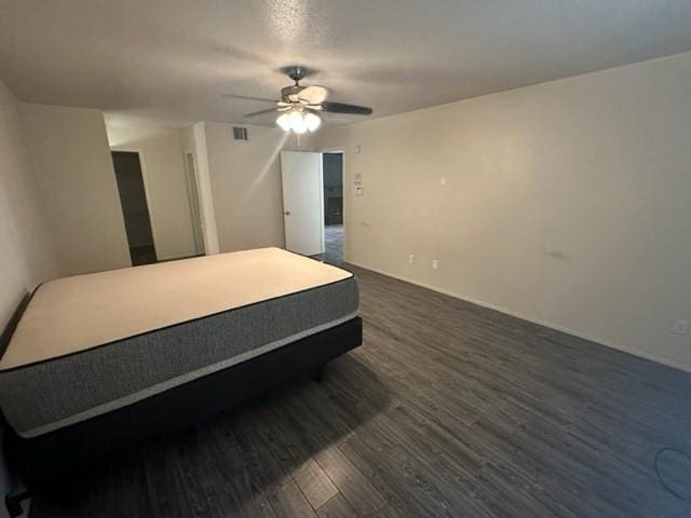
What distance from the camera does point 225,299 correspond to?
190 centimetres

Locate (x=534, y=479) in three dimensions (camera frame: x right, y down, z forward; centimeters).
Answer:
(100, 116, 156)

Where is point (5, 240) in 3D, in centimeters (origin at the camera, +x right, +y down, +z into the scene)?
(-231, -13, 202)

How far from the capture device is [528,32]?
6.06 ft

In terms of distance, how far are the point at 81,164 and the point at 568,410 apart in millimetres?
5519

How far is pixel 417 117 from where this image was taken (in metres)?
4.02

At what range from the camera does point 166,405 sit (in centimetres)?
155

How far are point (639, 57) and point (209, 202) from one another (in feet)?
17.2

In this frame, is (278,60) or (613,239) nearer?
(278,60)

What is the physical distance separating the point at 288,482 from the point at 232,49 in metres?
2.69

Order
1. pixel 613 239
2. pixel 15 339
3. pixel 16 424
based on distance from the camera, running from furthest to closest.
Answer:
1. pixel 613 239
2. pixel 15 339
3. pixel 16 424

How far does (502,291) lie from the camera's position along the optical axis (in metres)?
3.52

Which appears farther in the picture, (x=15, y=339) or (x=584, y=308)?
(x=584, y=308)

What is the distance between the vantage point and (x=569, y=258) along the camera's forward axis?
293 centimetres

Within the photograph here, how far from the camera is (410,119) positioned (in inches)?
162

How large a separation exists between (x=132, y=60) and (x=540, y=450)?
379 centimetres

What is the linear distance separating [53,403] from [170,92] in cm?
294

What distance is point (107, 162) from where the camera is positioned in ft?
12.5

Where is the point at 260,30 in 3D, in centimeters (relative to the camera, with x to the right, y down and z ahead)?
(-51, -137, 178)

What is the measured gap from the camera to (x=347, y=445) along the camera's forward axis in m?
1.78

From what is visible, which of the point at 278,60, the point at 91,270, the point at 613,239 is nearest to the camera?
the point at 278,60

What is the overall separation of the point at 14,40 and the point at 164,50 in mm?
837

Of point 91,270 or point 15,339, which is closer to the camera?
point 15,339
